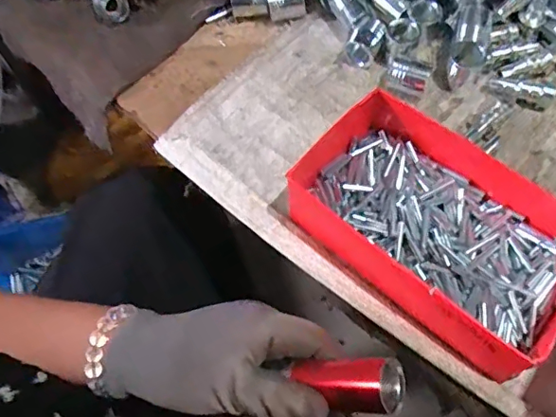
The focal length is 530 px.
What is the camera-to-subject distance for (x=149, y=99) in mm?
477

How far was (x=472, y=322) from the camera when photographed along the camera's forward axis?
1.002 ft

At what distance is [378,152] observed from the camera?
0.394 meters

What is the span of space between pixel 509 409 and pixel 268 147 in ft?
0.840

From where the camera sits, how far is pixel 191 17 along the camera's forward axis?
49.0 cm

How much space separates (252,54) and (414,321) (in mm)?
273

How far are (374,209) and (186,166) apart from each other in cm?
15.1

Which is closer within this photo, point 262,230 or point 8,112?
point 262,230

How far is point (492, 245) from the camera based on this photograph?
35.3 centimetres

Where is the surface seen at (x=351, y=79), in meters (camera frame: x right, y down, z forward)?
(0.066, -0.115, 0.465)

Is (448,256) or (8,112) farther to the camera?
(8,112)

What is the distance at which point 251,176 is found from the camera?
416 millimetres

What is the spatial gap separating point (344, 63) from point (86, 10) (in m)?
0.237

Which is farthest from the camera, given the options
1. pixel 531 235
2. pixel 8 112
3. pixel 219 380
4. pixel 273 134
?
pixel 8 112

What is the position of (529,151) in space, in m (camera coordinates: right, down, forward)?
(0.201, -0.046, 0.410)

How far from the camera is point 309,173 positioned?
0.376 metres

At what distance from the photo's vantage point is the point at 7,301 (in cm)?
36.2

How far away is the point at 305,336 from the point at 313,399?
0.125ft

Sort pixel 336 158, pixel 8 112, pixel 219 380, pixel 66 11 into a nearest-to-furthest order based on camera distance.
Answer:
1. pixel 219 380
2. pixel 336 158
3. pixel 66 11
4. pixel 8 112

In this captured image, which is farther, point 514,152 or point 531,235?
point 514,152

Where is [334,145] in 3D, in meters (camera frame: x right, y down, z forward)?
(0.041, -0.046, 0.382)

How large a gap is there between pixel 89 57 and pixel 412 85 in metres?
0.289

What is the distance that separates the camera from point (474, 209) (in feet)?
1.216
